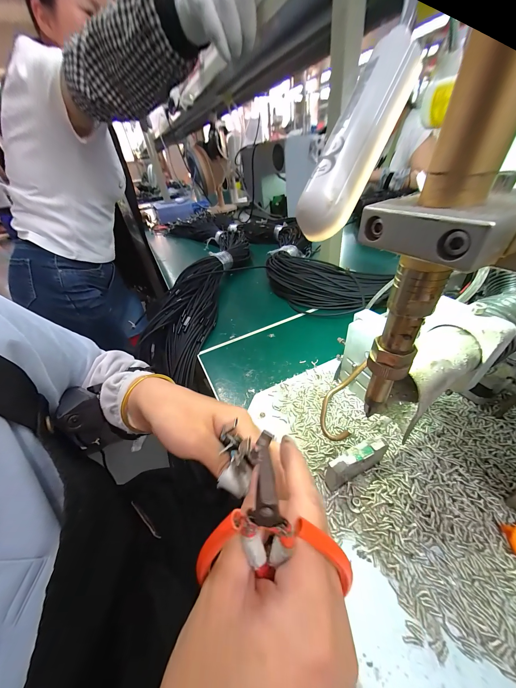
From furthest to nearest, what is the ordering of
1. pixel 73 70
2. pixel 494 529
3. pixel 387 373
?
1. pixel 73 70
2. pixel 494 529
3. pixel 387 373

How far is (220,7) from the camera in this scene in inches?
8.68

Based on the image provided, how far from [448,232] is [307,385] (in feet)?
0.756

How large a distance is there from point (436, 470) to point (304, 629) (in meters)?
0.170

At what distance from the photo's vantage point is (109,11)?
30.0 centimetres

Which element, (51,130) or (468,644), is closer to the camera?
(468,644)

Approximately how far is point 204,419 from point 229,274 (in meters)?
0.517

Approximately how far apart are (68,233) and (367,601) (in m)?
0.868

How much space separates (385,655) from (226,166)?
5.216 ft

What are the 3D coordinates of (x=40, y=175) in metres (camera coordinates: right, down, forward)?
(-0.504, -0.391, 0.531)

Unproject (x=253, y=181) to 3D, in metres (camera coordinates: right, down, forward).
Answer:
(-0.022, -0.787, 1.110)

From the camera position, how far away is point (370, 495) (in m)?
0.180

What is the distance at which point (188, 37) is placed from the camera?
272 millimetres

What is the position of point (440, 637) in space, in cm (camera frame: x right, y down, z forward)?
(10.5, 16.9, 13.2)

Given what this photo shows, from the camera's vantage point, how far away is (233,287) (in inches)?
24.78

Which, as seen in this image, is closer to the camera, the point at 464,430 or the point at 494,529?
the point at 494,529

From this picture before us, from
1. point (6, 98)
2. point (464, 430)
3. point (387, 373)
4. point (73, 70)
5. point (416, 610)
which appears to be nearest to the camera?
point (387, 373)

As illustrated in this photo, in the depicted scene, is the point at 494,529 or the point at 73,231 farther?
the point at 73,231

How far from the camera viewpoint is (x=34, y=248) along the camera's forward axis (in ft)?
1.909

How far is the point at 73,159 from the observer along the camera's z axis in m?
0.528

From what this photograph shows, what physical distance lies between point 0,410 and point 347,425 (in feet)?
0.887

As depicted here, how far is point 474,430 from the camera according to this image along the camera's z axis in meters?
0.216

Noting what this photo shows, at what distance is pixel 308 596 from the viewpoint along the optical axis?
84 mm
